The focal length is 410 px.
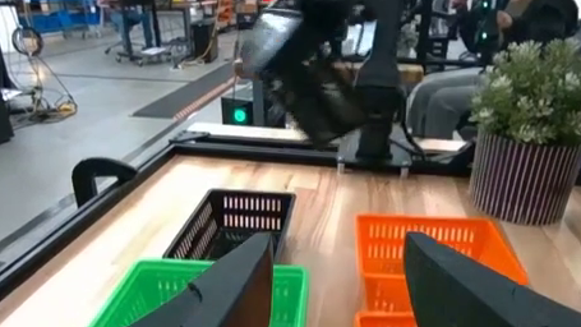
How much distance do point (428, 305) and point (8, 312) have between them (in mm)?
456

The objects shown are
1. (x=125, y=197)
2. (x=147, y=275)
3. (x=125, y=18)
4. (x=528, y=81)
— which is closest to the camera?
(x=147, y=275)

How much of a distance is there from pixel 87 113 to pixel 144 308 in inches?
152.87

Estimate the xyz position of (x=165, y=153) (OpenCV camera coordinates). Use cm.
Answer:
(-22.4, -1.7, 75.3)

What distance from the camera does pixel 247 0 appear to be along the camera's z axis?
489.4 cm

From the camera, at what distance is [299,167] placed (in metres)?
0.73

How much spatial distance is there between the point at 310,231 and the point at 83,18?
5271mm

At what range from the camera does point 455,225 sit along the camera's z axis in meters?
0.46

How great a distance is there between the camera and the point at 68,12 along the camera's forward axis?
4.77m

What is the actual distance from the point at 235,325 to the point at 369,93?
0.64 meters

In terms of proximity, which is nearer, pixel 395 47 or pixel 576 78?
pixel 576 78

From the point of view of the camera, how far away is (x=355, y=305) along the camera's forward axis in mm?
411

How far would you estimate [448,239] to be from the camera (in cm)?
46.3

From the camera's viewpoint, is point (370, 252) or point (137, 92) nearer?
point (370, 252)

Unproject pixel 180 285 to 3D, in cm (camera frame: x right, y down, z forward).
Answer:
(-10.3, 11.4, 38.6)

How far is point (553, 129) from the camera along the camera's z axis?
1.592ft

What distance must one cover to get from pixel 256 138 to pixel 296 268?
0.48 meters

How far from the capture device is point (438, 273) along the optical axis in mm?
81

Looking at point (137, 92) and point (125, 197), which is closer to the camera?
point (125, 197)

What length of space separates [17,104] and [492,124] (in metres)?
4.12

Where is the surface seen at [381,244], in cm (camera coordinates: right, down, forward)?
(10.4, 9.3, 46.8)

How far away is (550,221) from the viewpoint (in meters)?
0.55

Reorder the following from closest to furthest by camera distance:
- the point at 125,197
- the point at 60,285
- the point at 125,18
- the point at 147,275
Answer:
the point at 147,275
the point at 60,285
the point at 125,197
the point at 125,18
